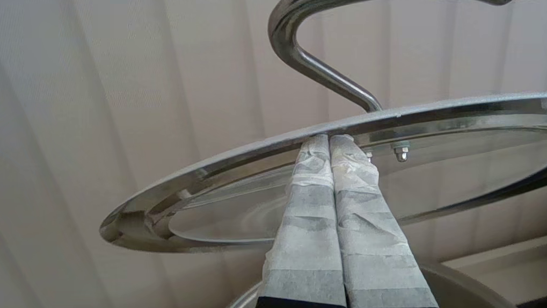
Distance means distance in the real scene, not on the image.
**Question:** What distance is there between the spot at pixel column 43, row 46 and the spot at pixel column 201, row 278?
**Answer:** ~11.8 in

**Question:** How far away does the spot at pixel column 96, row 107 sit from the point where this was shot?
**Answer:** ~13.8 in

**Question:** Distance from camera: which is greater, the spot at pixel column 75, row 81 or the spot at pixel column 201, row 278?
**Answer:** The spot at pixel column 201, row 278

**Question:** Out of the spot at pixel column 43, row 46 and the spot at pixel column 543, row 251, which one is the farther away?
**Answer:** The spot at pixel column 543, row 251

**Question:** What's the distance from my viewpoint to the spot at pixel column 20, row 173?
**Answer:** ~14.5 in

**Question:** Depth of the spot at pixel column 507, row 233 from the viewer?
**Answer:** ~18.5 in

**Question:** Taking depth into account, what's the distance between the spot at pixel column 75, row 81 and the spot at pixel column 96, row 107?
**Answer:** ~1.1 in

